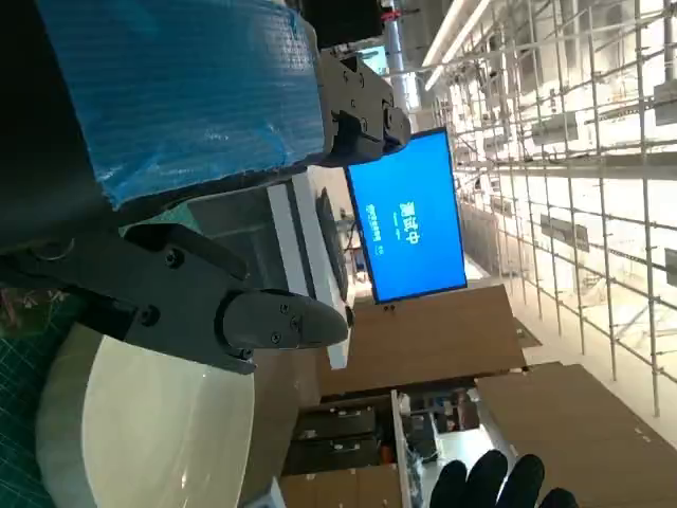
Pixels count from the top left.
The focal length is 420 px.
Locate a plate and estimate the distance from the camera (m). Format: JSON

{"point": [138, 423], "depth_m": 0.33}

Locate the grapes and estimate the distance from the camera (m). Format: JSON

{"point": null, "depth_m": null}

